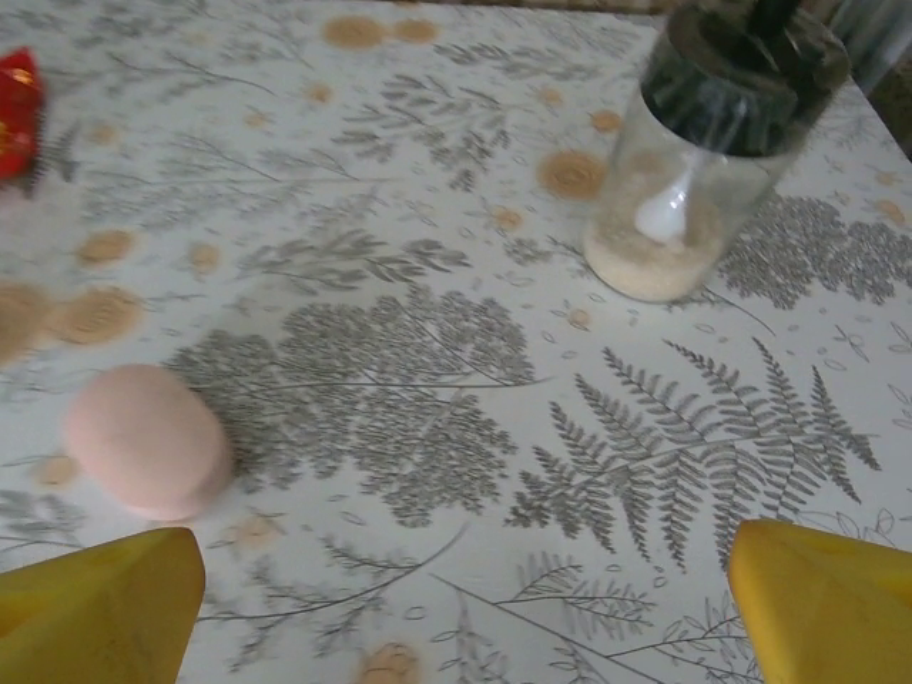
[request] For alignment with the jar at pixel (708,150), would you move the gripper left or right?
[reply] right
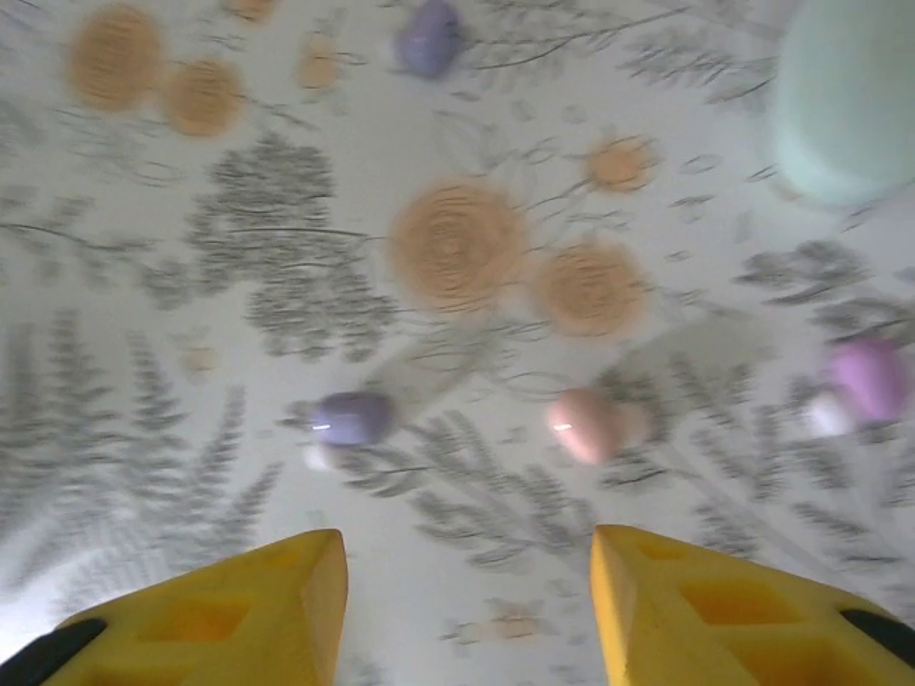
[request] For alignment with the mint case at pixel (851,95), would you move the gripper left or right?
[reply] right
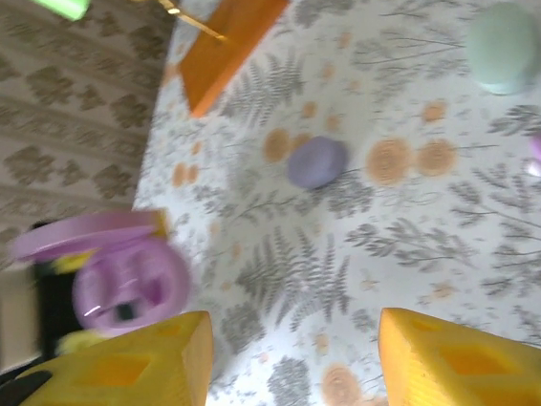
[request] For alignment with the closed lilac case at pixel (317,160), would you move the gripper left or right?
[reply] right
